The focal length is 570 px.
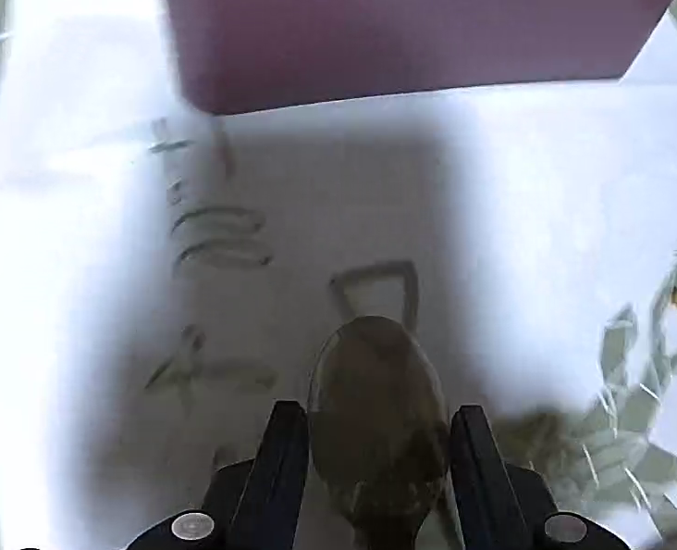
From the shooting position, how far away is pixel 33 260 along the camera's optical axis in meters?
0.144

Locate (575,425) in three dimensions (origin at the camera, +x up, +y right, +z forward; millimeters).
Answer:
(-41, 64, 141)

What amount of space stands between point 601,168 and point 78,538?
0.196 metres

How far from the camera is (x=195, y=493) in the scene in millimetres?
126

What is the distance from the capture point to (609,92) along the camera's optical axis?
198 mm

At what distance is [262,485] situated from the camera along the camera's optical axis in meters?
0.088

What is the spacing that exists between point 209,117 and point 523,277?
0.108 metres

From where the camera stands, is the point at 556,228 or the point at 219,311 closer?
the point at 219,311

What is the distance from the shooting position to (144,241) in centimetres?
15.2

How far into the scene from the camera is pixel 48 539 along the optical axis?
4.54 inches

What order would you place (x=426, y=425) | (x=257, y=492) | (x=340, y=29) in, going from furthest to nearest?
(x=340, y=29)
(x=426, y=425)
(x=257, y=492)

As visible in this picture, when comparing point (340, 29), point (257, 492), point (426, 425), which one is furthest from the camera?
point (340, 29)

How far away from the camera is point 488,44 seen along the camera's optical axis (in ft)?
0.553

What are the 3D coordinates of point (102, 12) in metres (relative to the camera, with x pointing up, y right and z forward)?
(0.098, -0.091, 0.185)

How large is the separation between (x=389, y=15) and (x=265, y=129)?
0.169 ft

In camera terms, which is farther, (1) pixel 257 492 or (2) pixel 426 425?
(2) pixel 426 425

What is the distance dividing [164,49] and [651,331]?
0.186 metres

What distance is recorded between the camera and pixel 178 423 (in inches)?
5.23

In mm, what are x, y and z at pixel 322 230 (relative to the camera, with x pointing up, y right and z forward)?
(13, -5, 159)

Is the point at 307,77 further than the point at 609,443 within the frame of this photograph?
Yes

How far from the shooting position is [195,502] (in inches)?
4.91

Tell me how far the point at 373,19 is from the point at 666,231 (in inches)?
4.75

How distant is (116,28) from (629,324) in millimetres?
202
